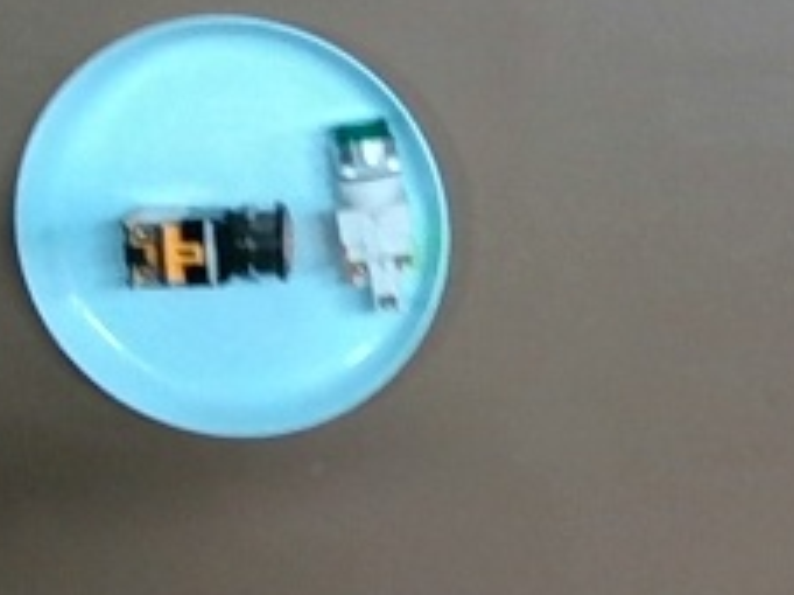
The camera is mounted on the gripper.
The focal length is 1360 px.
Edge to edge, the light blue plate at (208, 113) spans 19cm.
